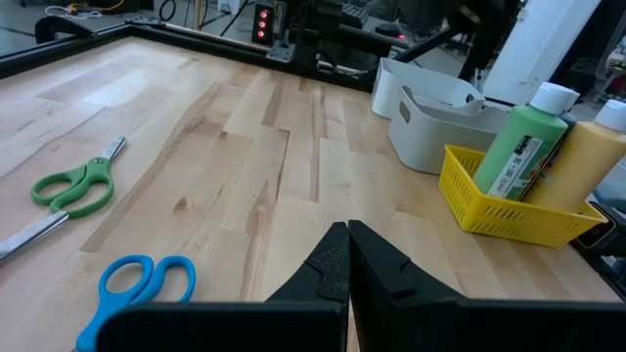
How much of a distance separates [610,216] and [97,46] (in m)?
0.80

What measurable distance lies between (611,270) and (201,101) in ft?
1.84

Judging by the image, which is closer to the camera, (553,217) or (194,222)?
(194,222)

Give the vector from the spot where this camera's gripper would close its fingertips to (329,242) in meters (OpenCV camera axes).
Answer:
(-0.006, -0.002, -0.023)

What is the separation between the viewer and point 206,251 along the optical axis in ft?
0.82

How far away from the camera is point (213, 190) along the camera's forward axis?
0.32 meters

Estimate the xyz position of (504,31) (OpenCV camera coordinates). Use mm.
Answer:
(401, -314, 667)

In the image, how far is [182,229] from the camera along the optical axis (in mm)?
263

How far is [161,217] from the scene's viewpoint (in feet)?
0.88

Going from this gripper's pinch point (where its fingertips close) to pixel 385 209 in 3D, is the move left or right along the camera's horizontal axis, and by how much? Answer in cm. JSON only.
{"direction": "right", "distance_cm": 6.8}

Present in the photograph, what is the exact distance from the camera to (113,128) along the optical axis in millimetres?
362

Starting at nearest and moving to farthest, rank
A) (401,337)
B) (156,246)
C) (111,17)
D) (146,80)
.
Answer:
(401,337), (156,246), (146,80), (111,17)

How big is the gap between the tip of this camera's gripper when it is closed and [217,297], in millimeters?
150

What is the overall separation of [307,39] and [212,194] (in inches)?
18.70

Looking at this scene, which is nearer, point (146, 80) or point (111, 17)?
point (146, 80)

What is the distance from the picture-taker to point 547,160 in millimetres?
334

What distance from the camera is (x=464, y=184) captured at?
1.149 feet

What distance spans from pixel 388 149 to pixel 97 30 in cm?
57.1

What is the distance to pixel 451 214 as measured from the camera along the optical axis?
14.78 inches

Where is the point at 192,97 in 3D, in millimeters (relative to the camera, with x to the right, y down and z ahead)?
(-189, -125, 483)

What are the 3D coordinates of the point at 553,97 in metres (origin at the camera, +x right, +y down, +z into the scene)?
(0.215, -0.074, 0.284)

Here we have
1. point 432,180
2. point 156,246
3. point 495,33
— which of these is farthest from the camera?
point 495,33

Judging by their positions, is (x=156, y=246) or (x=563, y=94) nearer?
(x=156, y=246)

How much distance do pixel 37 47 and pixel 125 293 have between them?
46.4cm

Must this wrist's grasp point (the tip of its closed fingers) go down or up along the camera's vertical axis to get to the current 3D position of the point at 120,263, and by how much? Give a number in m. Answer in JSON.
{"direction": "down", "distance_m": 0.039}

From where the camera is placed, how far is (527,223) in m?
0.34

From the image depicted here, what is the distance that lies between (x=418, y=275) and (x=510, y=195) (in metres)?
0.31
